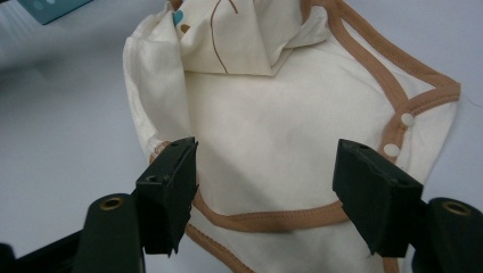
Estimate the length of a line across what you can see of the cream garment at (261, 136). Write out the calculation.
Real size ≈ 19.7 cm
Edge pixels: (139, 136), (444, 136)
Size in pixels = 444 - 139 = 305 px
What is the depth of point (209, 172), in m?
0.168
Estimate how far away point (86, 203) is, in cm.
16.9
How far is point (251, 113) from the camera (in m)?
0.191
